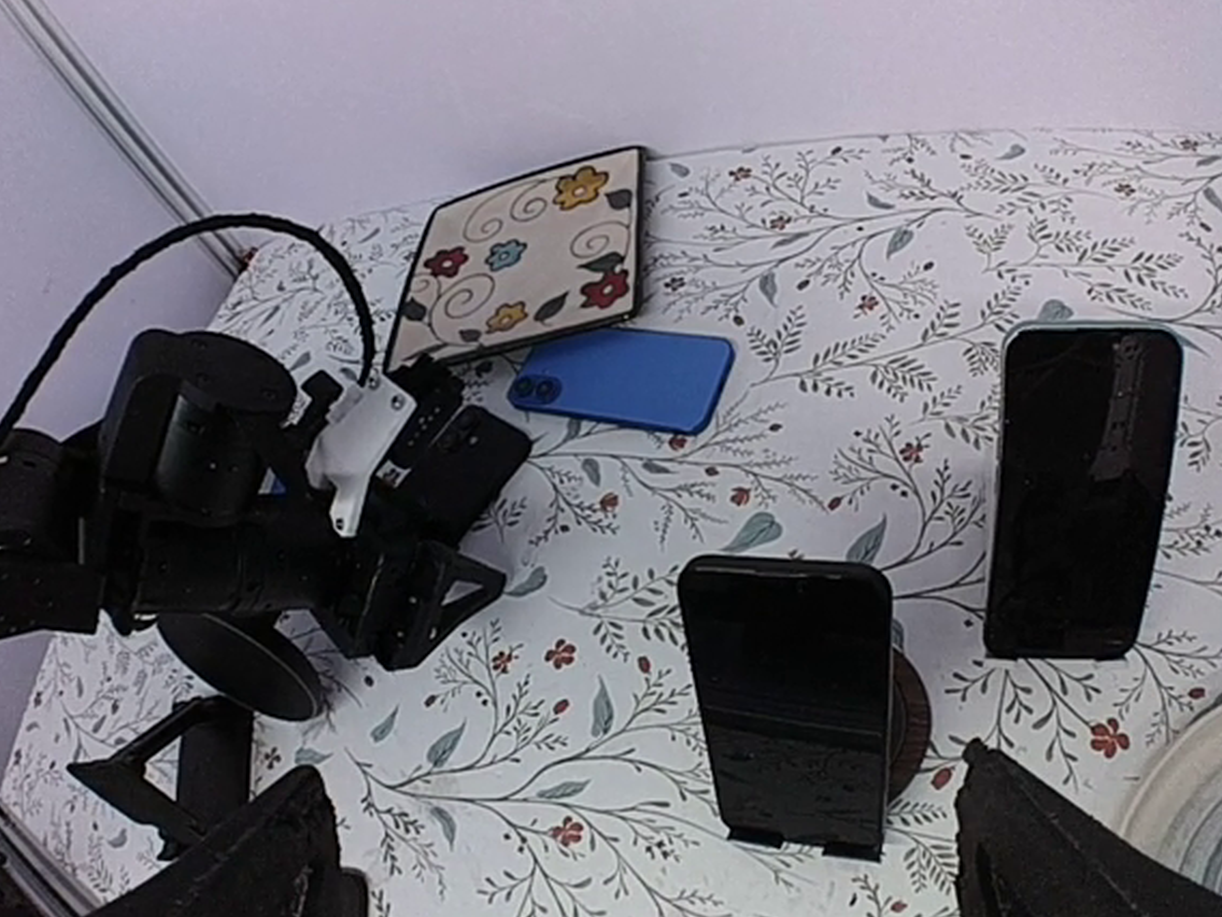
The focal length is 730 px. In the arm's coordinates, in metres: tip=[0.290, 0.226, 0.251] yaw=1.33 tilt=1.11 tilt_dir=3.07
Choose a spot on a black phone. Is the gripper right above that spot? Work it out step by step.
Black phone: at (790, 638)
Where the gripper would land: (827, 865)
Gap right in the image ≈ 0.008 m (as if seen from straight overhead; perspective puts the point's pixel left of the landing spot)
Gap up in the image ≈ 0.070 m
Image right, in the arm's axes = (cos(yaw), sin(yaw)) = (cos(1.33), sin(1.33)) = (0.238, 0.971)
Image up, in the arm's axes = (-sin(yaw), cos(yaw)) = (-0.971, 0.238)
Move = gap right · image right + gap up · image up = 0.008 · (0.238, 0.971) + 0.070 · (-0.971, 0.238) = (-0.066, 0.024) m
New position = tip + move = (0.290, 0.226) + (-0.066, 0.024) = (0.224, 0.250) m
Distance to move = √((-0.066)² + 0.024²) = 0.070 m
Lined up (within 0.02 m)? 0.070 ≥ 0.02, so no
